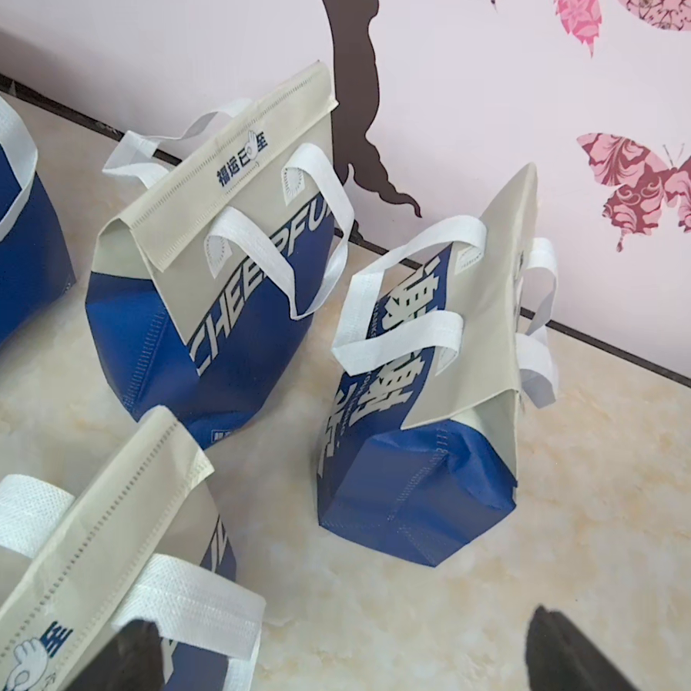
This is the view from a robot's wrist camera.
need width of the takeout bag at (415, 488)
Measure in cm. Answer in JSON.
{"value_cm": 16.2}
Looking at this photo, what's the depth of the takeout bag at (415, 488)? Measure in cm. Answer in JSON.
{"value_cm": 36.7}
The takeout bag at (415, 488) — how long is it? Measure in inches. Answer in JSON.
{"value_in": 10.7}
